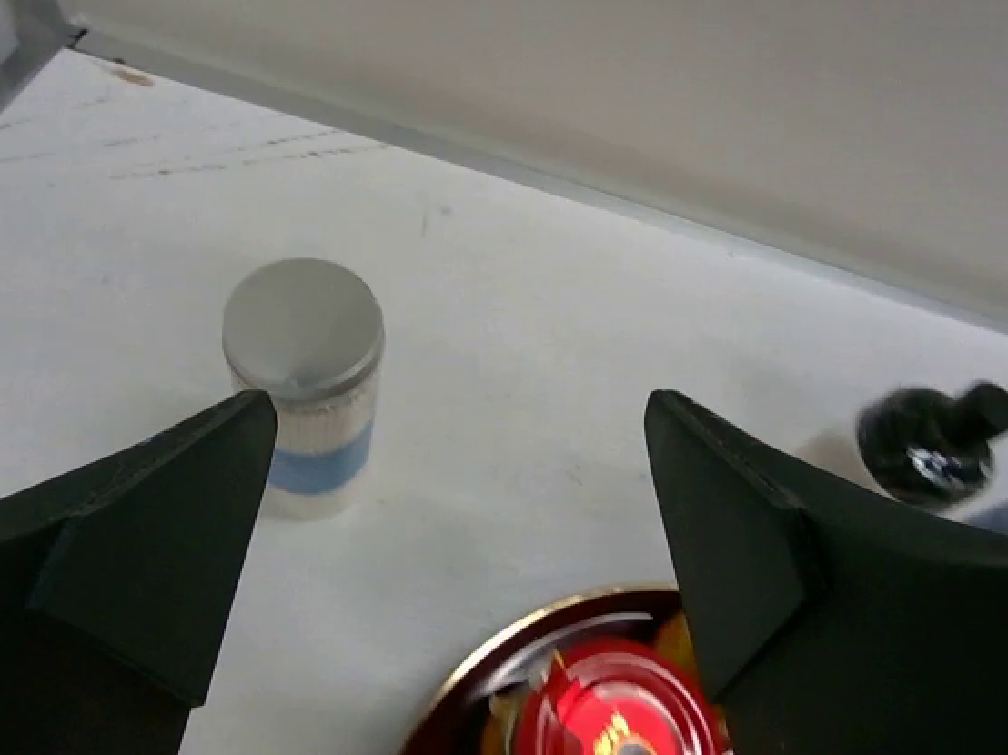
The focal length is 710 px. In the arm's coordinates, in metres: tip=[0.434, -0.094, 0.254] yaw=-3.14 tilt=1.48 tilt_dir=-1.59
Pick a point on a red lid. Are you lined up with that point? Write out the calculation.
Red lid: at (614, 710)
Where the gripper would land if lowered vertically: (364, 633)
Offset right in the image ≈ 0.070 m
Offset up in the image ≈ -0.045 m
Image right, in the arm's axes = (cos(yaw), sin(yaw)) = (cos(-3.14), sin(-3.14)) = (-1.000, -0.002)
Image up, in the arm's axes = (-sin(yaw), cos(yaw)) = (0.002, -1.000)
Move = offset right × image right + offset up × image up = 0.070 × (-1.000, -0.002) + (-0.045) × (0.002, -1.000) = (-0.070, 0.045) m
Target = tip + move = (0.434, -0.094) + (-0.070, 0.045) = (0.364, -0.049) m
Length of the move = √((-0.070)² + 0.045²) = 0.083 m
Lined up (within 0.02 m)? 0.083 ≥ 0.02, so no
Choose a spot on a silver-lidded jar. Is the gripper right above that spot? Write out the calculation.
Silver-lidded jar: at (302, 382)
Where the gripper would land if lowered vertically: (364, 633)
Offset right in the image ≈ -0.038 m
Offset up in the image ≈ 0.053 m
Image right, in the arm's axes = (cos(yaw), sin(yaw)) = (cos(-3.14), sin(-3.14)) = (-1.000, -0.002)
Image up, in the arm's axes = (-sin(yaw), cos(yaw)) = (0.002, -1.000)
Move = offset right × image right + offset up × image up = -0.038 × (-1.000, -0.002) + 0.053 × (0.002, -1.000) = (0.038, -0.053) m
Target = tip + move = (0.434, -0.094) + (0.038, -0.053) = (0.472, -0.147) m
Length of the move = √(0.038² + (-0.053)²) = 0.065 m
Lined up (within 0.02 m)? 0.065 ≥ 0.02, so no
